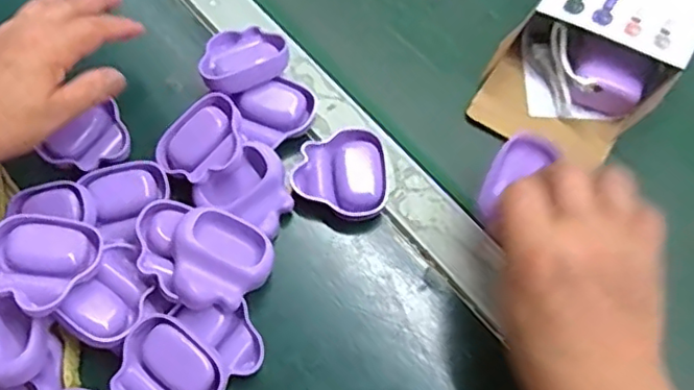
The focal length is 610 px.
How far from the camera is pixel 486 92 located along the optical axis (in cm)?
47.0

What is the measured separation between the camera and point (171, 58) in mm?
465

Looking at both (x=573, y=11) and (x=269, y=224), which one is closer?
(x=269, y=224)

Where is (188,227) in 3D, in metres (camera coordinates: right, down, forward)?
(-0.097, 0.020, 0.359)

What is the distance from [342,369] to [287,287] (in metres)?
0.063

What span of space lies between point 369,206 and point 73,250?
0.186 m

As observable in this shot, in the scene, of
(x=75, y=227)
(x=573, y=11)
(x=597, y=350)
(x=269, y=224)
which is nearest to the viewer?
(x=597, y=350)

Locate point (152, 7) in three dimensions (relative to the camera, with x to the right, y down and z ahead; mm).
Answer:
(-156, -148, 484)

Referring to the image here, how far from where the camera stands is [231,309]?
1.158 feet

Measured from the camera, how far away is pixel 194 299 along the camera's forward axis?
346 millimetres

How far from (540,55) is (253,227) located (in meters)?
0.246

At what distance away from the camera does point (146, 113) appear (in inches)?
17.92

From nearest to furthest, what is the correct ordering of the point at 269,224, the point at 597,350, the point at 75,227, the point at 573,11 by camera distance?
the point at 597,350 < the point at 75,227 < the point at 269,224 < the point at 573,11

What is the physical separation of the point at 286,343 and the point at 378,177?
12.2 centimetres

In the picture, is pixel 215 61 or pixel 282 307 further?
pixel 215 61

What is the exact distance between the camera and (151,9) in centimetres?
48.3

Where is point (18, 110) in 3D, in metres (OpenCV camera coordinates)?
(-0.190, -0.050, 0.335)

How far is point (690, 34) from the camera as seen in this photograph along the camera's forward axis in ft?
1.419

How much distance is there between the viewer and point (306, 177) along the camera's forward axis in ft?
1.350

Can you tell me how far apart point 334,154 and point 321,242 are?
59 millimetres

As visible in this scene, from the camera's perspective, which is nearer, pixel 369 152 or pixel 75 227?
pixel 75 227

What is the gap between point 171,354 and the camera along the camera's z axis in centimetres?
33.1
